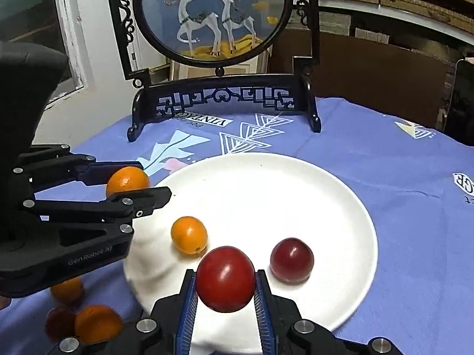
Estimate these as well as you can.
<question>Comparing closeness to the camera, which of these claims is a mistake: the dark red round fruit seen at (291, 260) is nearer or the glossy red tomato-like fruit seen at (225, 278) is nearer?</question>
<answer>The dark red round fruit is nearer</answer>
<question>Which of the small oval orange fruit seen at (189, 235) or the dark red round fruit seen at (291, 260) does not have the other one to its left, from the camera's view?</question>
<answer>The small oval orange fruit</answer>
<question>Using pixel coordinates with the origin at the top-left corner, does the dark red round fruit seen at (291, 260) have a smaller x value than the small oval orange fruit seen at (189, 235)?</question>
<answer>No</answer>
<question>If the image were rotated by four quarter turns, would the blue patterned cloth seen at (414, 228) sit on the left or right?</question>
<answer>Right</answer>
